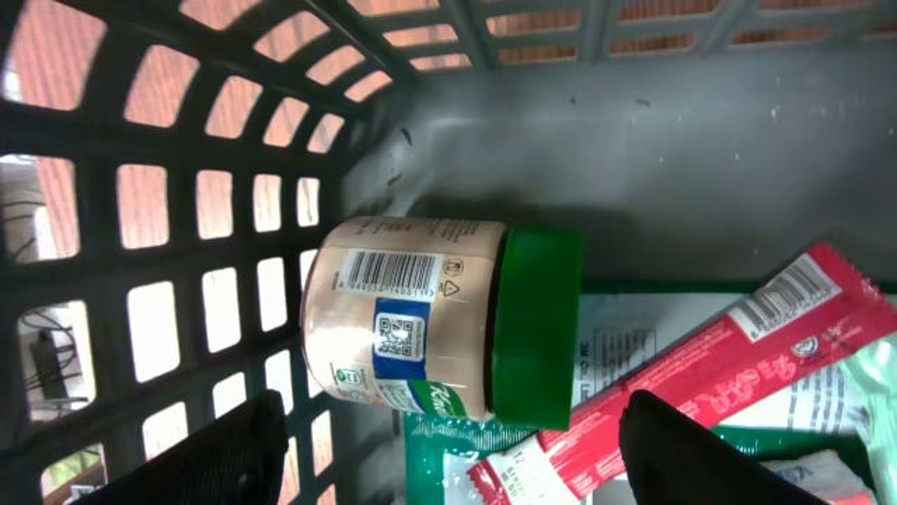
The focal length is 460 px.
The green lid — real length?
[A] 14.8 centimetres
[B] 5.8 centimetres
[C] 3.6 centimetres
[D] 9.2 centimetres
B
Before the grasp: does the jar fit within a 5 centimetres grip aperture?
[A] No
[B] Yes
A
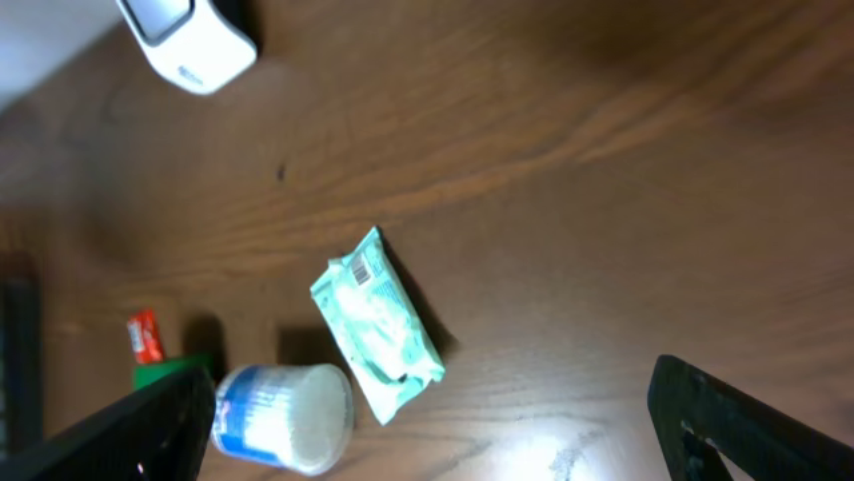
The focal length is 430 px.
The pale green wipes packet — real length?
[A] 19.4 centimetres
[B] 12.7 centimetres
B
